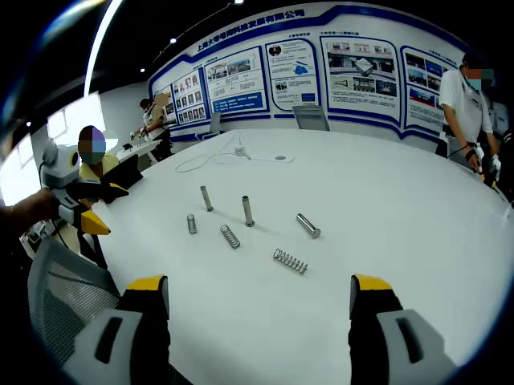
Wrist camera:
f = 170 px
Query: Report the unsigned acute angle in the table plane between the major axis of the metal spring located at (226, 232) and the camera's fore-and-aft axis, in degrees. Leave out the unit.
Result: 30
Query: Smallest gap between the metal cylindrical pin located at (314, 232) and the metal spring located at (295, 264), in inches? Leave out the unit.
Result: 1.9
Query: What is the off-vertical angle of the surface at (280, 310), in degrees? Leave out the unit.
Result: 90
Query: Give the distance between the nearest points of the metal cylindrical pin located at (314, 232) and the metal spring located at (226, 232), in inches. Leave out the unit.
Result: 4.2
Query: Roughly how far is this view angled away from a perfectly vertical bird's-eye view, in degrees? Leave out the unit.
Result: 60
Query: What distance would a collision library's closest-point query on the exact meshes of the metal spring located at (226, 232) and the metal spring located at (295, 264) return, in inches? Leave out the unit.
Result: 2.3
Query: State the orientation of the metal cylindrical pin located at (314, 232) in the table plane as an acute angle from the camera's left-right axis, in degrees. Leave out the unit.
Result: 65
